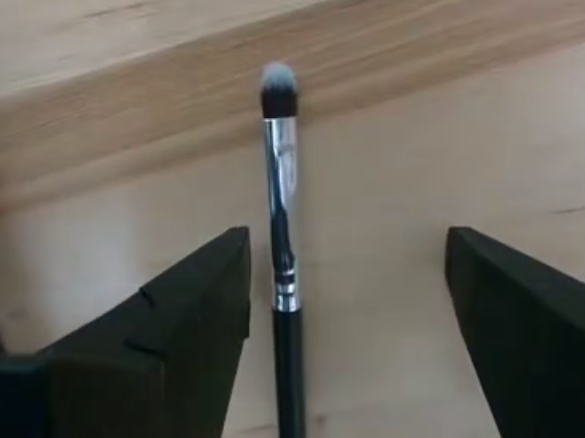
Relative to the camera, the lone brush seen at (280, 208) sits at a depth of 0.118 m.
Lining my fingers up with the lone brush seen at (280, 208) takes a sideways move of 0.016 m left.
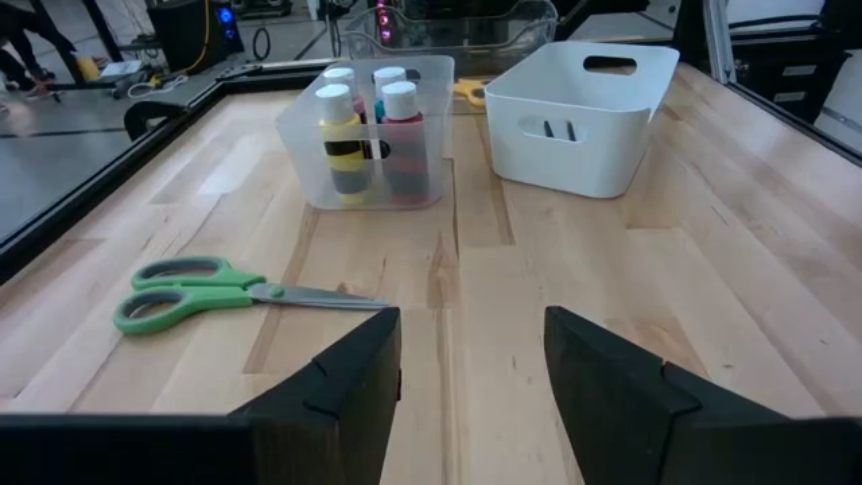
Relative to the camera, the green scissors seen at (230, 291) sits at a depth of 0.305 m.
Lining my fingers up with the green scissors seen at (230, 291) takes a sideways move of 0.154 m left.
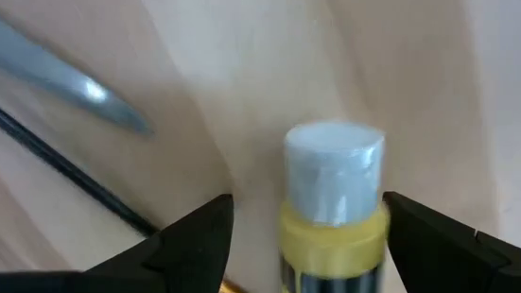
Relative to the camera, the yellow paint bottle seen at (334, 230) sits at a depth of 0.091 m.
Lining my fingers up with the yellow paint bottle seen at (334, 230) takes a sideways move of 0.004 m right.
